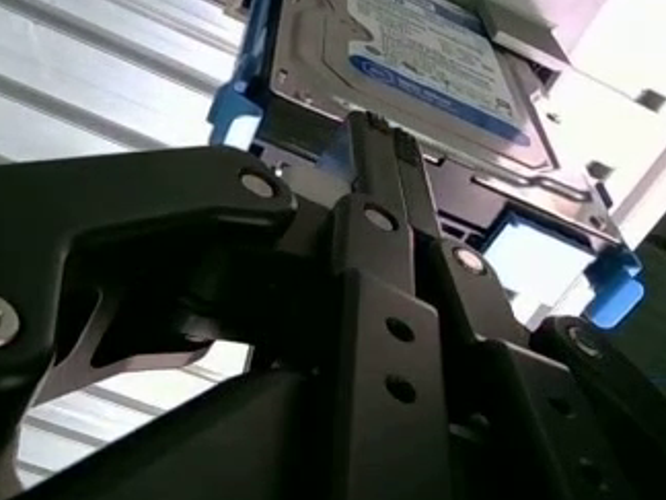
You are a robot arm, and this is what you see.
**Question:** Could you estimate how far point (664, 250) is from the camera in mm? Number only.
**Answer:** 1326

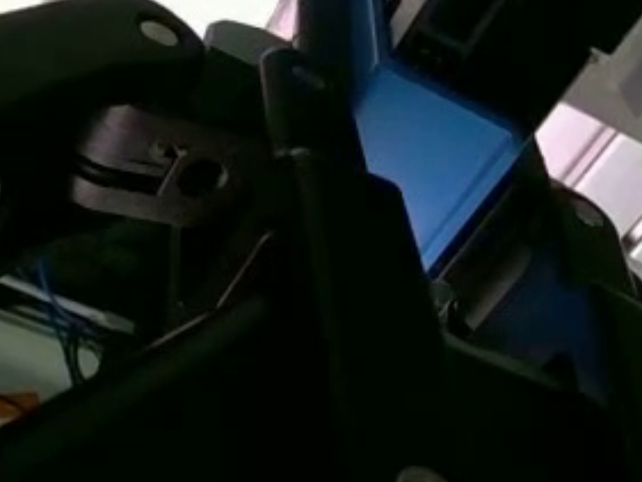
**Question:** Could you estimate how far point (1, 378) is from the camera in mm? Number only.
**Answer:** 1396

